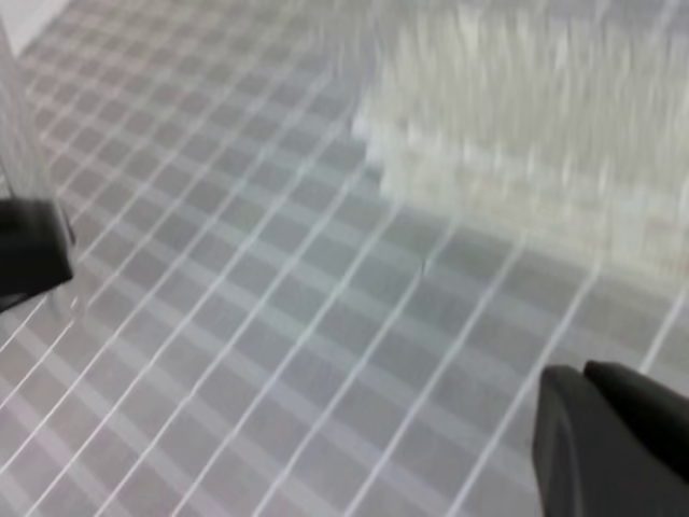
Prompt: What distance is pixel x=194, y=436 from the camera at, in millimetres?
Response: Roughly 428 mm.

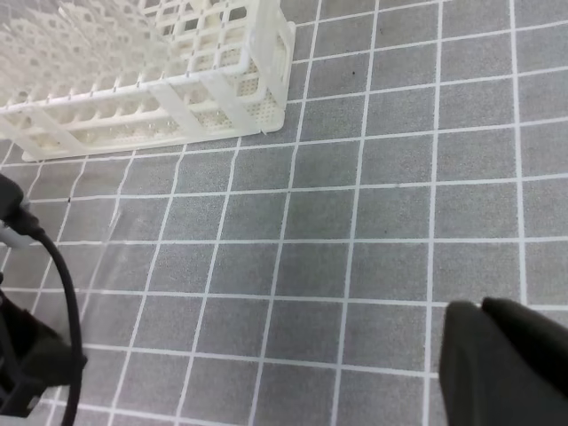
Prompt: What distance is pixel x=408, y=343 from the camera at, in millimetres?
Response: Roughly 297 mm.

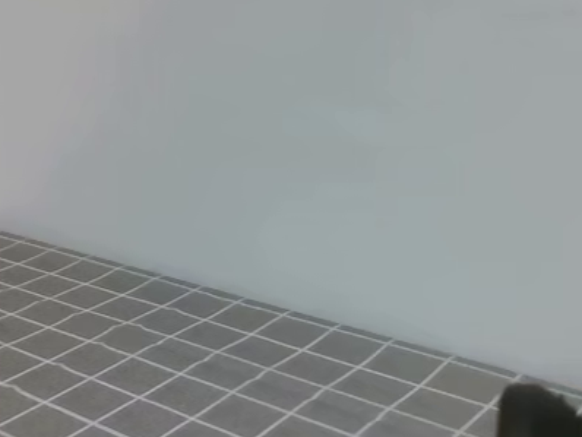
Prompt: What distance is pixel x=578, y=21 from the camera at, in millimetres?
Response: Roughly 530 mm.

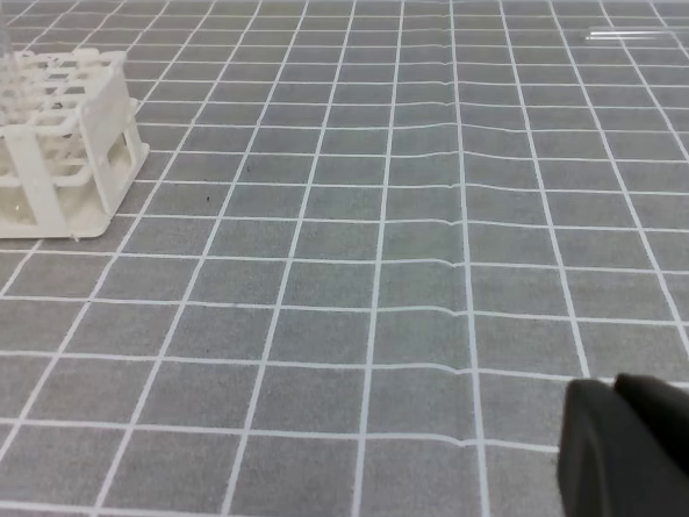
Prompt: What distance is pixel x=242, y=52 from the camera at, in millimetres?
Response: Roughly 615 mm.

